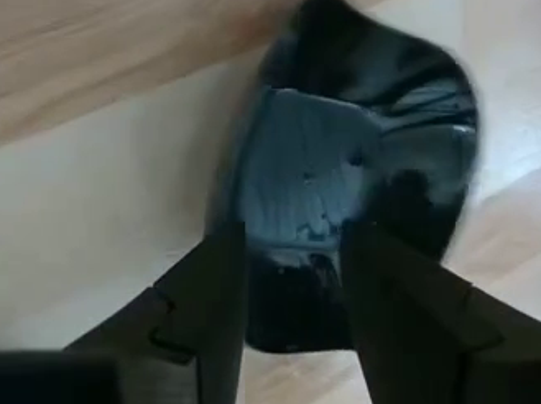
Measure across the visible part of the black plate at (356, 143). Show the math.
Actual span: about 8.9 cm
Edges: (287, 352), (399, 31)
Span in the image = sqrt((399 - 287)^2 + (352 - 31)^2) = 340 px
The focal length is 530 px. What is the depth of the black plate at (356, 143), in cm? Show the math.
Depth = focal length * actual span / span in the image = 530 * 8.9 / 340 = 13.9 cm
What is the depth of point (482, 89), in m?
0.18
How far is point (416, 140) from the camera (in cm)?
14.3
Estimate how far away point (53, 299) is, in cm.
13.5
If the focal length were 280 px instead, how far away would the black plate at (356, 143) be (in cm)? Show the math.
Depth = focal length * actual span / span in the image = 280 * 8.9 / 340 = 7.3 cm
